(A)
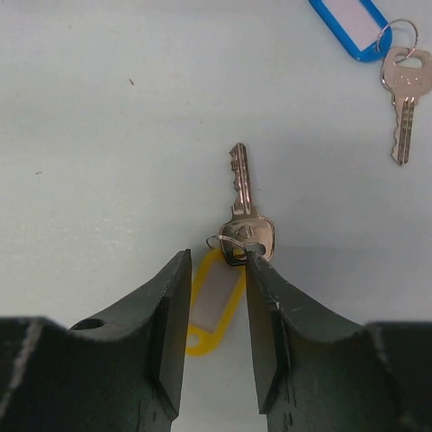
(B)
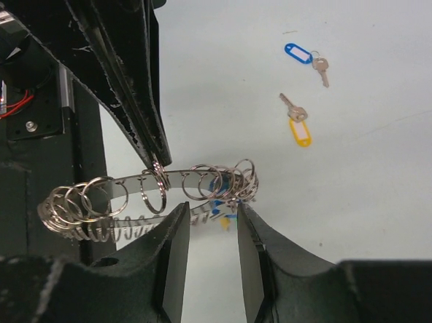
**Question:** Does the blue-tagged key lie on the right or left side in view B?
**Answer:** right

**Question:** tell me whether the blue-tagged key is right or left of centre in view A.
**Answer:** right

